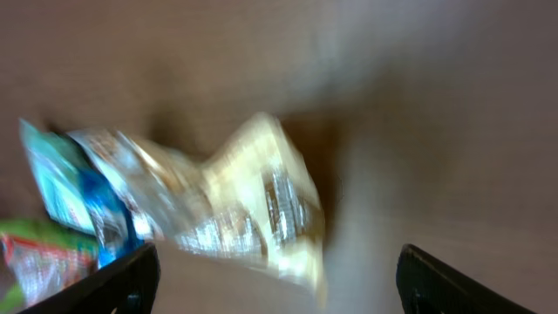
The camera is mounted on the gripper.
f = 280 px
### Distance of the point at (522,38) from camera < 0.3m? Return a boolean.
true

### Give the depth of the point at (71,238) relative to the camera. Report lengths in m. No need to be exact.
0.34m

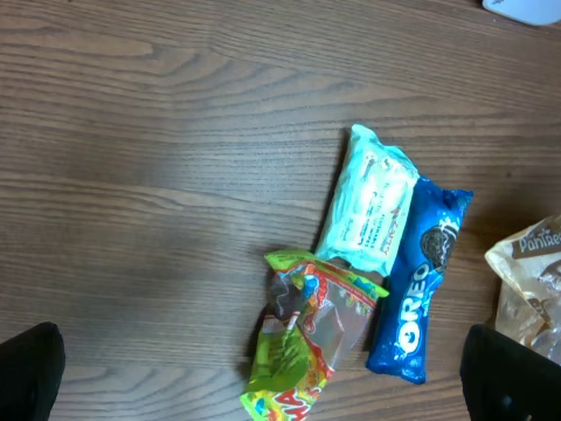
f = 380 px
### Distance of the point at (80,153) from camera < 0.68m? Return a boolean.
true

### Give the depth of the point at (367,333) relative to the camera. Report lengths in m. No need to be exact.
0.39m

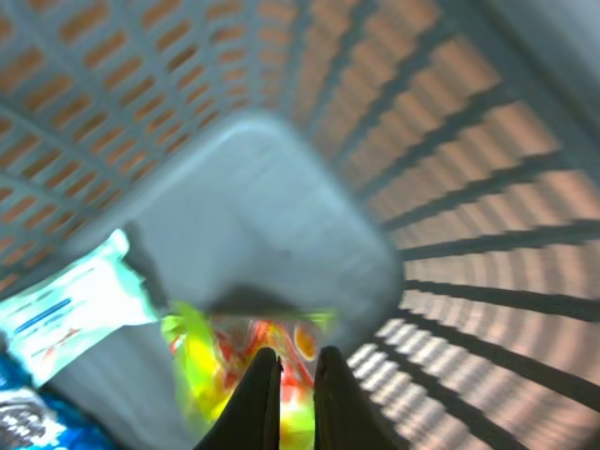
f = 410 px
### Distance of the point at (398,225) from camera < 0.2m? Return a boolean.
false

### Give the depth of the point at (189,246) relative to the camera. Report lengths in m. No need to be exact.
0.36m

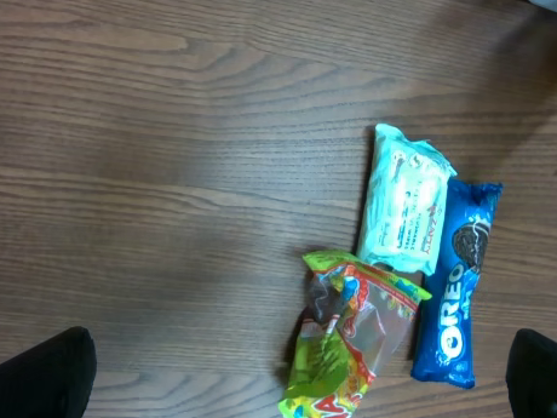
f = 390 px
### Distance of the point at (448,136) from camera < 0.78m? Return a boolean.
true

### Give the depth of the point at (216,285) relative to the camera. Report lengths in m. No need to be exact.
0.34m

